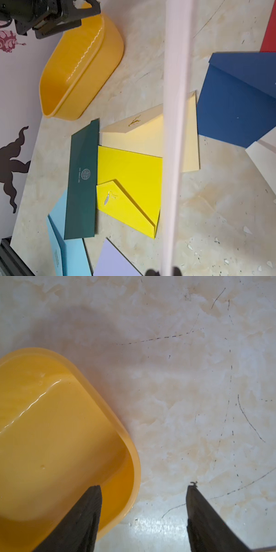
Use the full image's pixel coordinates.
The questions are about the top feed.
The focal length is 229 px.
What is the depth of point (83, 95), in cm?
49.5
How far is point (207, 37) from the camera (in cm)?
34.9
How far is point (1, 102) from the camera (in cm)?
66.4
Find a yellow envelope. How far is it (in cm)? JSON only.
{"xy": [128, 174], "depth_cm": 39.5}
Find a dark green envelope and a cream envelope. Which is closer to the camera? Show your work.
Dark green envelope: pixel (82, 181), depth: about 48.0 cm
Cream envelope: pixel (142, 132), depth: about 39.8 cm
Compare the depths: 39.8 < 48.0
Closer: cream envelope
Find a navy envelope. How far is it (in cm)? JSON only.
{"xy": [249, 104], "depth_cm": 28.4}
